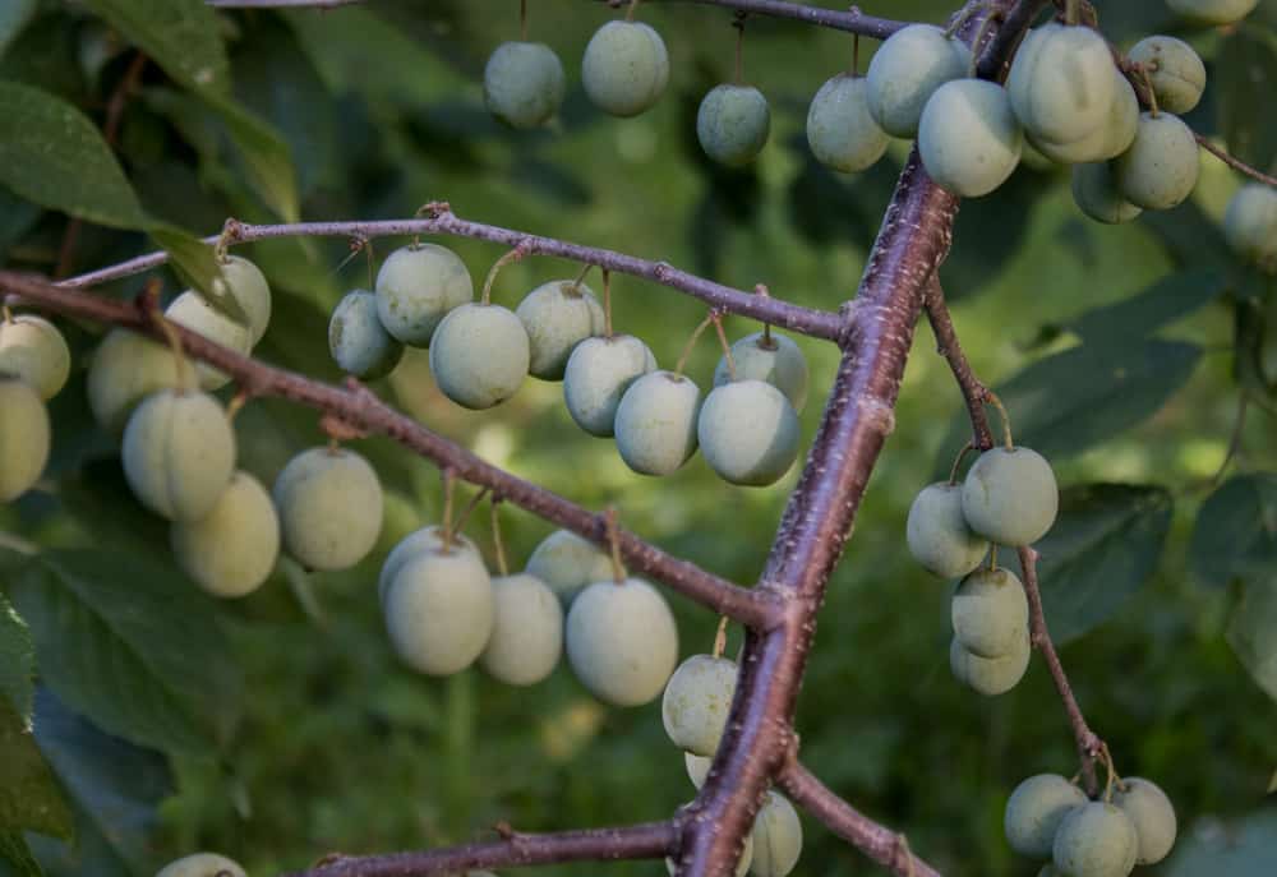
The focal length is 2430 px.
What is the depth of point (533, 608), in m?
0.560
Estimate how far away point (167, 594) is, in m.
0.783
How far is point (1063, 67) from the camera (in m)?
0.553
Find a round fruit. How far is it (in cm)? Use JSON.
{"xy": [439, 610], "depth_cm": 53.5}
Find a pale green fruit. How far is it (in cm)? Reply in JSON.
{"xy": [179, 453], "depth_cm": 49.9}
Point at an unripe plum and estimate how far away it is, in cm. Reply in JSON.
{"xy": [622, 641], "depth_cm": 54.8}
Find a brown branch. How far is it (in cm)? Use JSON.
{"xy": [1057, 672], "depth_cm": 63.0}
